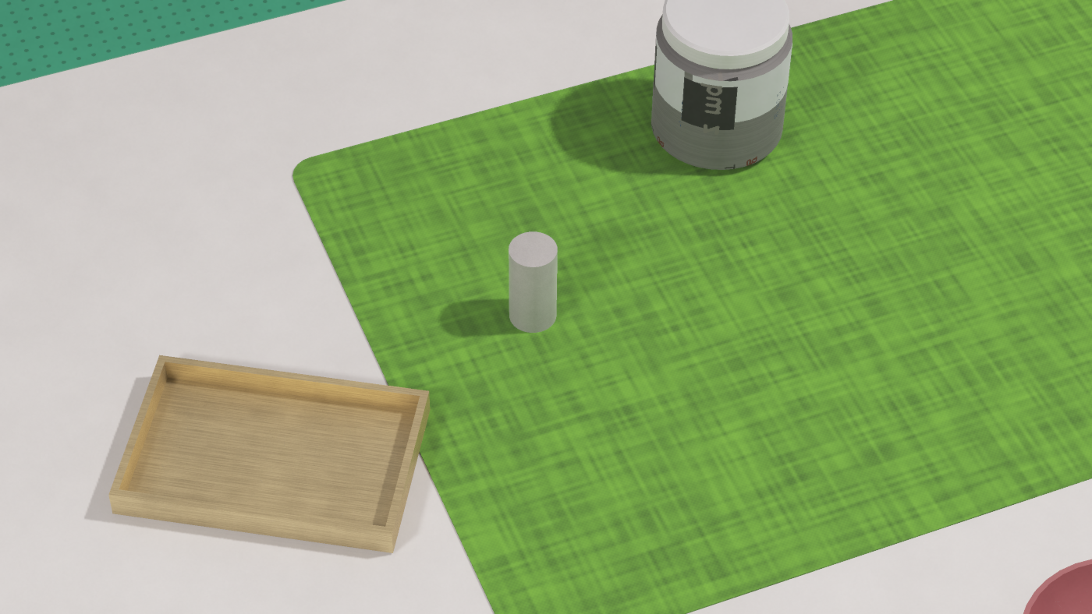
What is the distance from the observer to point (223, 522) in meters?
1.362

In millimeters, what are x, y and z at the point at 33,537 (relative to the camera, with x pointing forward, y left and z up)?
(1364, 291, -131)

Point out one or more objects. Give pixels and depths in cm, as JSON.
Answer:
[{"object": "tray", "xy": [272, 453], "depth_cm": 140.0}]

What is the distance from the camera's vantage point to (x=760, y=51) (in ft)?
4.889

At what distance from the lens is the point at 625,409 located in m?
1.428

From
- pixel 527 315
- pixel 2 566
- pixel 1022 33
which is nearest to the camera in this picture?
pixel 2 566

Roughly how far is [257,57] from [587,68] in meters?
0.225

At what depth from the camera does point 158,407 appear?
1423 mm

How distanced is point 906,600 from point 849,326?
20.3cm

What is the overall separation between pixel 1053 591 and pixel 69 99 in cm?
72.6

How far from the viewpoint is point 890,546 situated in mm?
1364

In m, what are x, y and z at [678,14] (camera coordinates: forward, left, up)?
(1.508, -0.083, 0.184)

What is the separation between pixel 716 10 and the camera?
4.957ft

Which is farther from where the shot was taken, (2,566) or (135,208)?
(135,208)

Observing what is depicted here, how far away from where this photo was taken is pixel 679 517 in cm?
137.5

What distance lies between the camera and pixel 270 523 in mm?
1355

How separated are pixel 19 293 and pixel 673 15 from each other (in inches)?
17.43

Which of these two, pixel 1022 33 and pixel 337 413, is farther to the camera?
pixel 1022 33
